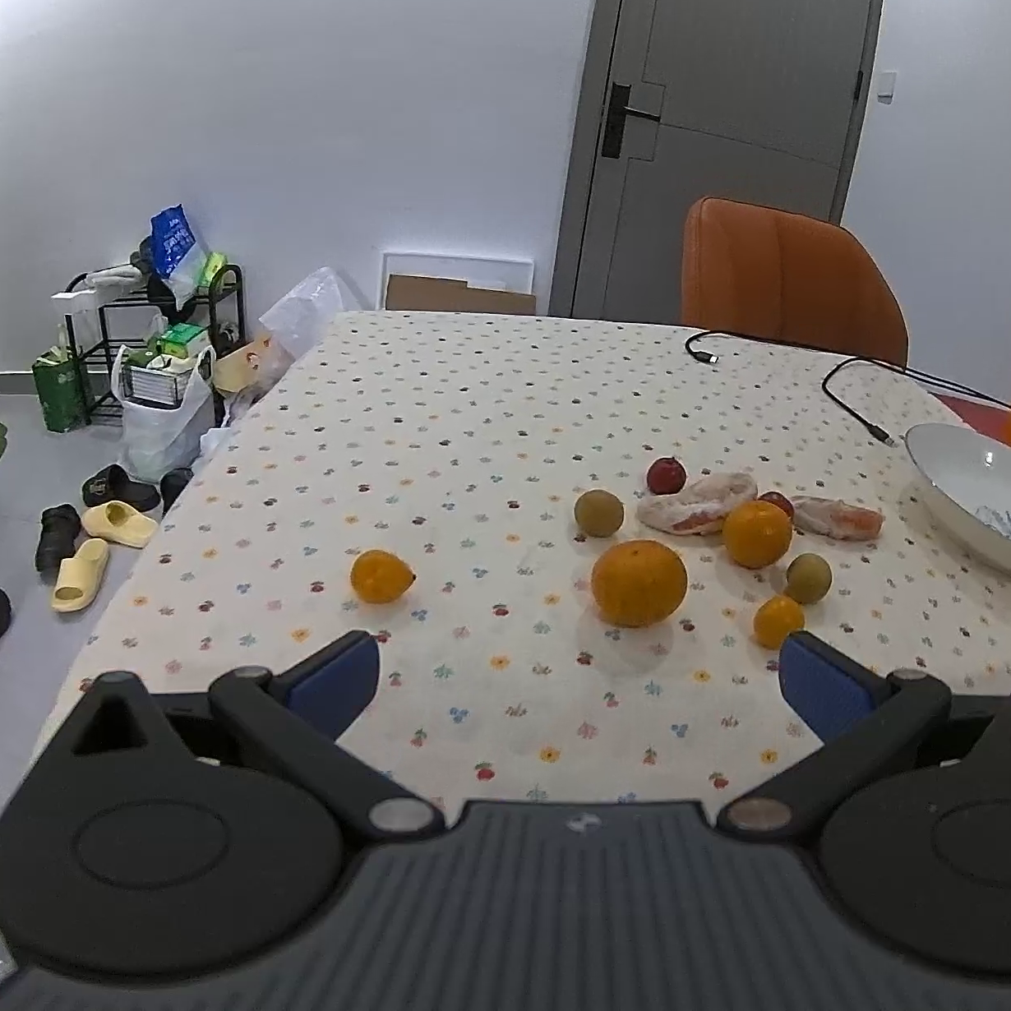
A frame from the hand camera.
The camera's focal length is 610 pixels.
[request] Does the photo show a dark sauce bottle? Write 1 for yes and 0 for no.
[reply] 0
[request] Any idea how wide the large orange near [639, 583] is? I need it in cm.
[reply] 4.5 centimeters, roughly.
